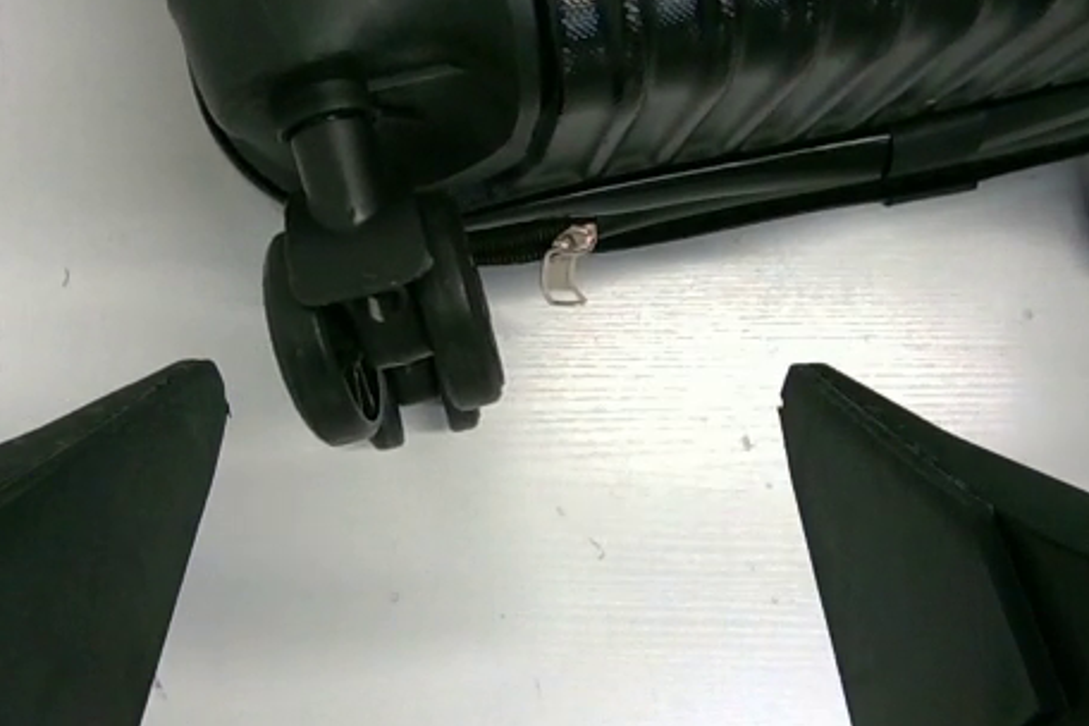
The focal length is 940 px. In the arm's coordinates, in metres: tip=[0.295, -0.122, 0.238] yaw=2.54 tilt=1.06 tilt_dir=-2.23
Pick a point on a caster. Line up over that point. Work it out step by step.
Caster: pixel (376, 354)
Where the gripper would land: (479, 405)
Error right in the image ≈ -0.025 m
Error up in the image ≈ 0.011 m
Image right, in the arm's axes = (cos(yaw), sin(yaw)) = (cos(2.54), sin(2.54)) = (-0.824, 0.566)
Image up, in the arm's axes = (-sin(yaw), cos(yaw)) = (-0.566, -0.824)
Move = error right · image right + error up · image up = -0.025 · (-0.824, 0.566) + 0.011 · (-0.566, -0.824) = (0.014, -0.023) m
Target = tip + move = (0.295, -0.122) + (0.014, -0.023) = (0.309, -0.145) m
Length of the move = √(0.014² + (-0.023)²) = 0.027 m
Lined up already (within 0.02 m)? 0.027 ≥ 0.02, so no
